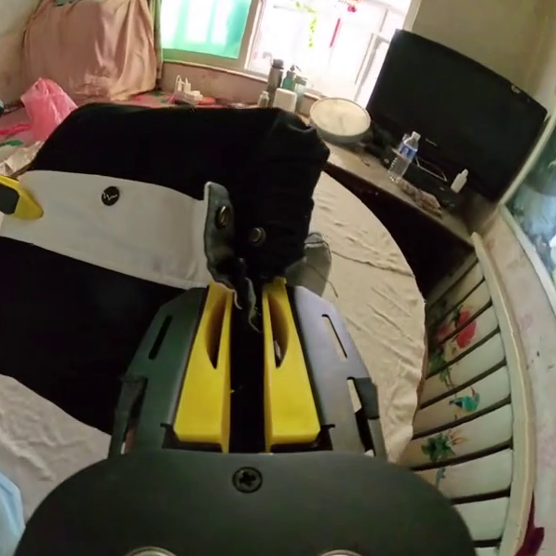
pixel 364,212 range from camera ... 32.8 inches
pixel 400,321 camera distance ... 22.3 inches
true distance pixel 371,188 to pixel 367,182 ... 1.2 inches
